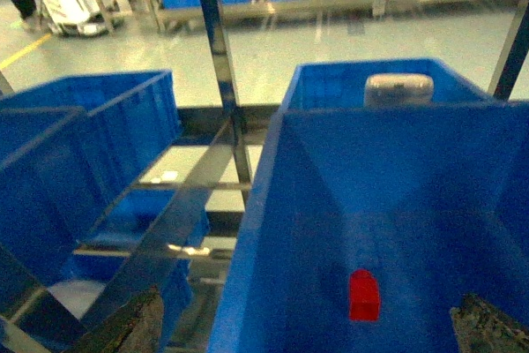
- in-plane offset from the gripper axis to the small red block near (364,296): 0.09 m to the right / 0.20 m down
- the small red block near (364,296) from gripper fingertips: 0.31 m
